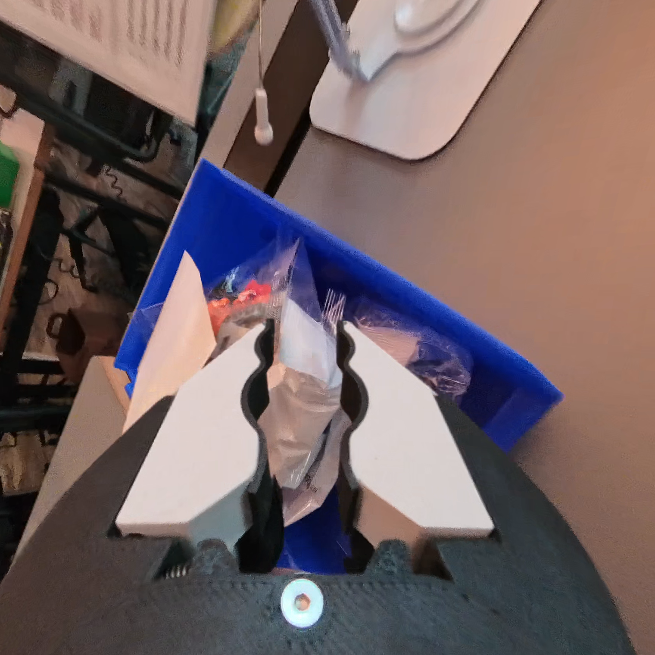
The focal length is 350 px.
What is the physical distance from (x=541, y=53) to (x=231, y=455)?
1.046 ft

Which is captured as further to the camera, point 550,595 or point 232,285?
point 232,285

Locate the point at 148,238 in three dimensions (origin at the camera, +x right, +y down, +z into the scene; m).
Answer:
(-1.061, -0.507, 2.016)

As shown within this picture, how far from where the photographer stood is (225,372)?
100mm

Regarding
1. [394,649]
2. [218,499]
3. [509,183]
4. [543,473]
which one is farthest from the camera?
[509,183]

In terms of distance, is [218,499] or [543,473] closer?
[218,499]

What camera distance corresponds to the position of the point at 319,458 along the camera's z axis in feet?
0.699

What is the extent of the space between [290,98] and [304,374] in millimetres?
353

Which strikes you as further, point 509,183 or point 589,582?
point 509,183

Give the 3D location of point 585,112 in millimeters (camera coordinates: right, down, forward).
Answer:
(153, -128, 237)

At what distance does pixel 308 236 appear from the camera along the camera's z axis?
230 millimetres

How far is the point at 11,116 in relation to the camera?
145.2 cm

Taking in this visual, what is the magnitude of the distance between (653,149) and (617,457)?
0.169 meters

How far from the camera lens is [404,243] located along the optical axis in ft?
0.947

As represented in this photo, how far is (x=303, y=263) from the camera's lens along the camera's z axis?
21.2 centimetres

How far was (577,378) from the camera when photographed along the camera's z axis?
0.210 metres

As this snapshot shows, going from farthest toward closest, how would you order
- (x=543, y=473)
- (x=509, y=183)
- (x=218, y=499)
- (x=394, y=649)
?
(x=509, y=183)
(x=543, y=473)
(x=218, y=499)
(x=394, y=649)

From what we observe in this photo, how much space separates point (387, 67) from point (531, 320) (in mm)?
249

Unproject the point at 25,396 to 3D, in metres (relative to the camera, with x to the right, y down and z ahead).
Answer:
(-1.732, 0.395, 1.826)

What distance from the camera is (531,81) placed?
0.258 metres

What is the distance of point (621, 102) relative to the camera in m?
0.227

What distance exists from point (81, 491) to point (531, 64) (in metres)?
0.338

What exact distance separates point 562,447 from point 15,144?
1.971 meters
